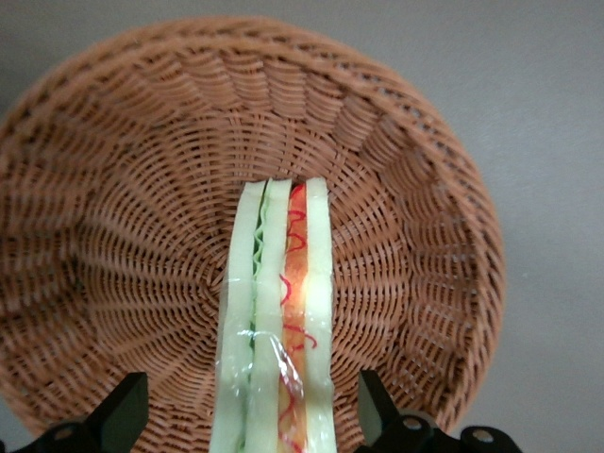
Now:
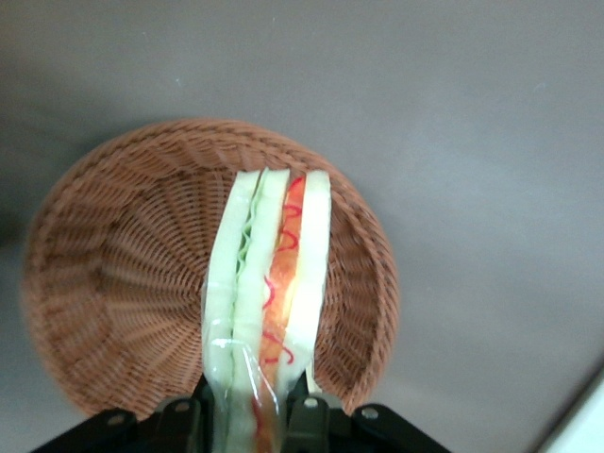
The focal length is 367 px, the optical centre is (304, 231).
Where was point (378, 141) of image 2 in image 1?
[459, 66]
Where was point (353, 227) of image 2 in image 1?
[438, 181]
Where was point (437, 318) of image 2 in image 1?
[533, 315]
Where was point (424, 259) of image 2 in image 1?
[518, 233]
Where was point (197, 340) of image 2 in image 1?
[211, 349]
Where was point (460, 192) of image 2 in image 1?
[572, 138]
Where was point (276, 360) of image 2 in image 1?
moved
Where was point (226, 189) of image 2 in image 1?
[246, 139]
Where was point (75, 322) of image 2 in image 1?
[43, 331]
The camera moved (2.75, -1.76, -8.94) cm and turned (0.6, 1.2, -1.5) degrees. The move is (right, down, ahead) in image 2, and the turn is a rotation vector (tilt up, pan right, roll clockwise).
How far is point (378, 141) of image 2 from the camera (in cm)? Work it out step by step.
Same point in image 1: (459, 66)
Lens distortion: small
Corrected for the turn = (459, 66) rotated by (-0.6, -1.2, 1.5) degrees = (453, 76)
Shift in x = 453 - 378 = 75 px
Pixels from centre = 453 - 304 = 149 px
Depth = (focal length × move right - pixels from centre × move ahead) / shift = (367 × 2.75 - 149 × (-8.94)) / 75 = (1009.25 - (-1332.06)) / 75 = 2341.31 / 75 = 31.2 cm
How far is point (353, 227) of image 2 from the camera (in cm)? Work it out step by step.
Same point in image 1: (438, 181)
Lens distortion: small
Corrected for the turn = (438, 181) rotated by (-0.6, -1.2, 1.5) degrees = (430, 189)
Shift in x = 430 - 353 = 77 px
Pixels from centre = 430 - 304 = 126 px
Depth = (focal length × move right - pixels from centre × move ahead) / shift = (367 × 2.75 - 126 × (-8.94)) / 77 = (1009.25 - (-1126.44)) / 77 = 2135.69 / 77 = 27.7 cm
